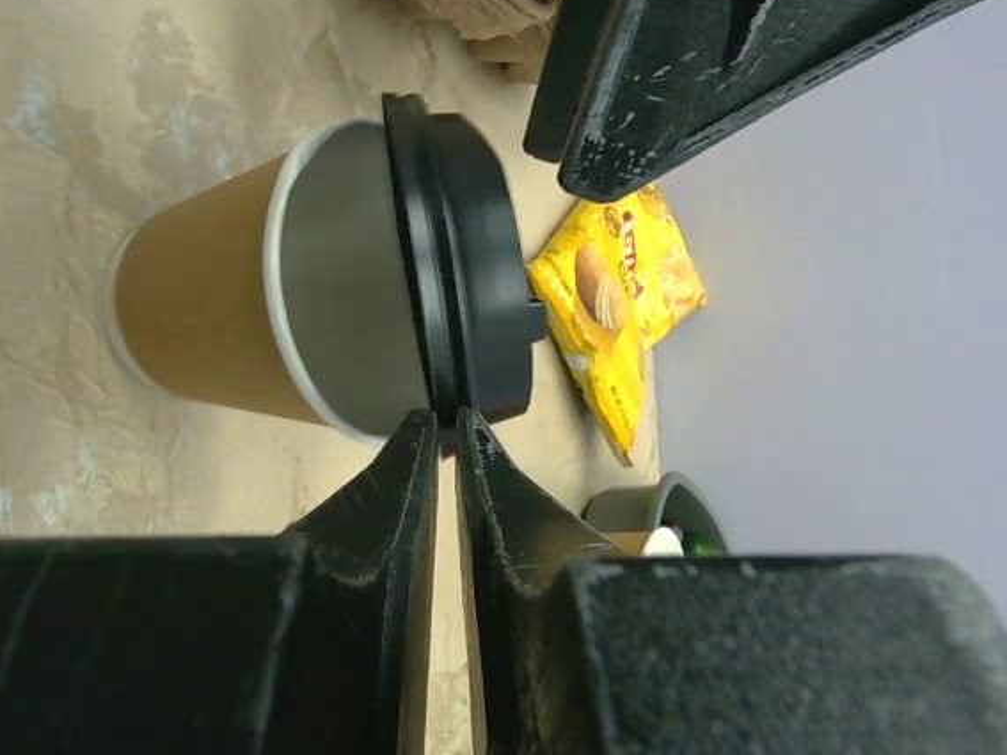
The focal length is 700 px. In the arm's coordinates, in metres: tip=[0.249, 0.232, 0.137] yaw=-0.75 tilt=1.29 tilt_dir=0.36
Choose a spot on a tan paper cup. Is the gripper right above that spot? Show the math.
Tan paper cup: at (210, 304)
Where the gripper would land: (311, 426)
Gap right in the image ≈ -0.014 m
Gap up in the image ≈ 0.030 m
Image right, in the arm's axes = (cos(yaw), sin(yaw)) = (cos(-0.75), sin(-0.75)) = (0.732, -0.682)
Image up, in the arm's axes = (-sin(yaw), cos(yaw)) = (0.682, 0.732)
Move = gap right × image right + gap up × image up = -0.014 × (0.732, -0.682) + 0.030 × (0.682, 0.732) = (0.010, 0.032) m
New position = tip + move = (0.249, 0.232) + (0.010, 0.032) = (0.259, 0.264) m
Distance to move = √(0.010² + 0.032²) = 0.034 m
Lined up (within 0.02 m)? 0.034 ≥ 0.02, so no
